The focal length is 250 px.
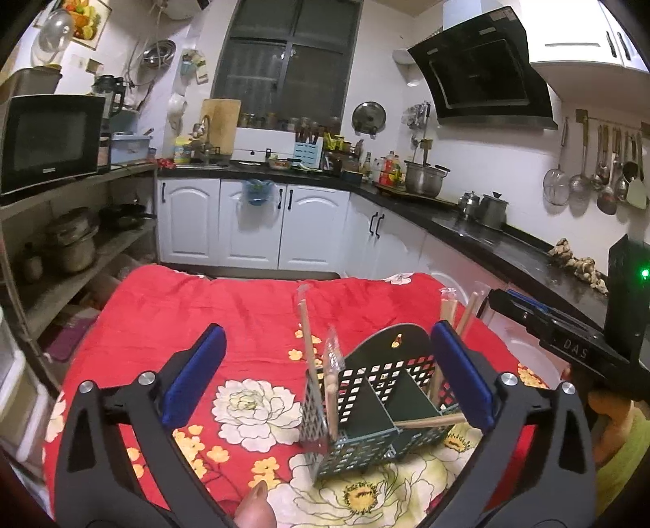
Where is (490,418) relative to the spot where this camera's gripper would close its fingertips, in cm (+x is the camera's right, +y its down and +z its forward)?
(4.9, 1.2, -8.0)

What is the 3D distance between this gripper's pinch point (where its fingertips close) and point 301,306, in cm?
5.9

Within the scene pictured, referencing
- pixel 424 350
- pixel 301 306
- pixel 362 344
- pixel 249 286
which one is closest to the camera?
pixel 301 306

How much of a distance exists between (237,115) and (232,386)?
6.479 ft

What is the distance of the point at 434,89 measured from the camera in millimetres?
1233

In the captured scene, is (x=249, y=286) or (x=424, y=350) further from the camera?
(x=249, y=286)

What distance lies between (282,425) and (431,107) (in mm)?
2054

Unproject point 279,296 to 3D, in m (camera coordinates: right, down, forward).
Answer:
(-0.094, 0.078, 0.508)

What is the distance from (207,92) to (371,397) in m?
2.200

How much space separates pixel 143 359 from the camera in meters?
0.269

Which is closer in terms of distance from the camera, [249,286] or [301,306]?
[301,306]

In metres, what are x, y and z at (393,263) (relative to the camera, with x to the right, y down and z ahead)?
(0.299, 0.023, 1.072)

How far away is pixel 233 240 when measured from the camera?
153.0 cm

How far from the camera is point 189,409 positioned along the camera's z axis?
67mm

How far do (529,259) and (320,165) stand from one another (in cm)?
171.2

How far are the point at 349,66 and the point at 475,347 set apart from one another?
7.415ft

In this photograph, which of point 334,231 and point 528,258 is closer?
point 528,258

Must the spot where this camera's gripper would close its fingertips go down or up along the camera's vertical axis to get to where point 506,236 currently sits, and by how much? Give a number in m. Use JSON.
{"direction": "up", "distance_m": 0.129}

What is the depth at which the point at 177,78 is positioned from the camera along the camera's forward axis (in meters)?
1.236

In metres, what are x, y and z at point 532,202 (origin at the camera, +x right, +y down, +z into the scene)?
(0.958, -0.258, 0.835)

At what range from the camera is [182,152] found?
1.587 meters

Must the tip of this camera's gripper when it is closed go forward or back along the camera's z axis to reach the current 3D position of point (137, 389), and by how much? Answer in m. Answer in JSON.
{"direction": "back", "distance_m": 0.076}

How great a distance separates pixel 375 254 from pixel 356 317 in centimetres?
78.7

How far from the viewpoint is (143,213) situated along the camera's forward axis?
1186 mm

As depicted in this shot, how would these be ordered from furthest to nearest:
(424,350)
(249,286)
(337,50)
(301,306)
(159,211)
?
(337,50), (159,211), (249,286), (424,350), (301,306)

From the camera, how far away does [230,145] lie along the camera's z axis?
68.24 inches

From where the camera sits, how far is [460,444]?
0.740ft
